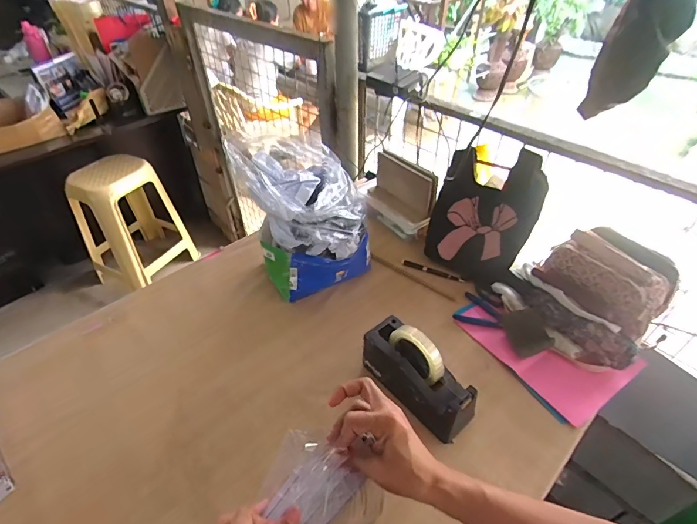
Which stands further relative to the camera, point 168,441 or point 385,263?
point 385,263

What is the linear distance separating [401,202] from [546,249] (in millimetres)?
396

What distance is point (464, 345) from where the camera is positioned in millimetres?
771

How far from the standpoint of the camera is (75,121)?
194.1 cm

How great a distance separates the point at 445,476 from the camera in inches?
15.02

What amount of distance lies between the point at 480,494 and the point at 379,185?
33.49 inches

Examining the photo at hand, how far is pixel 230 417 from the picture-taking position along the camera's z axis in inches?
27.36

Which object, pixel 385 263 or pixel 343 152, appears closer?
pixel 385 263

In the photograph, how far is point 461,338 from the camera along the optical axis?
2.581 feet

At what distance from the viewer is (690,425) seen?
0.904m

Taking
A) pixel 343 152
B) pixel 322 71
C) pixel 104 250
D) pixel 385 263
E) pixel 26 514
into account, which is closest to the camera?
pixel 26 514

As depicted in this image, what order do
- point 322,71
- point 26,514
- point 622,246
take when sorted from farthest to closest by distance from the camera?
1. point 322,71
2. point 622,246
3. point 26,514

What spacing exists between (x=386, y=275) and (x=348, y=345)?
0.221 metres

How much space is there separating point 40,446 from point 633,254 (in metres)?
1.136

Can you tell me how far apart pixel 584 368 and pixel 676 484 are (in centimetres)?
55.0

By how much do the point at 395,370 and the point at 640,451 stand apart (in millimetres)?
823

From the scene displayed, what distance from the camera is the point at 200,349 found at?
0.773m

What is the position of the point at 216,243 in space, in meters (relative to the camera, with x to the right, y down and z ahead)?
(-0.951, -0.133, 2.797)

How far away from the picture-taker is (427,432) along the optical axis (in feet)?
2.101

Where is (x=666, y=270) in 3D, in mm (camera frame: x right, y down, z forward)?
(604, 16, 737)

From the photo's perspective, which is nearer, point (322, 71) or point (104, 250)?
point (322, 71)

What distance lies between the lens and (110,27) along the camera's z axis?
2.045 meters

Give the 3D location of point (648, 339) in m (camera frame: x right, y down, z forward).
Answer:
(0.662, 0.170, 0.854)
